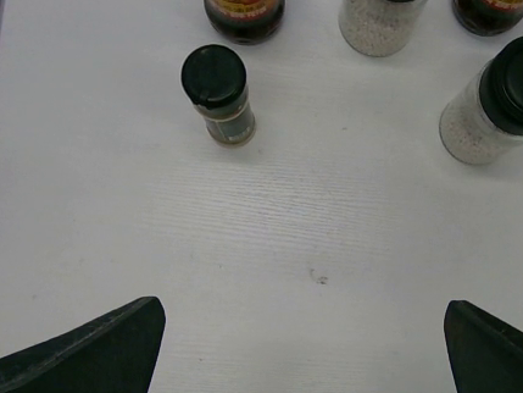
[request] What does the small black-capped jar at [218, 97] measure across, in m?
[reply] Around 0.036 metres across.
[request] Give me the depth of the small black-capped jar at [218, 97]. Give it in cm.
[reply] 29.2 centimetres from the camera.
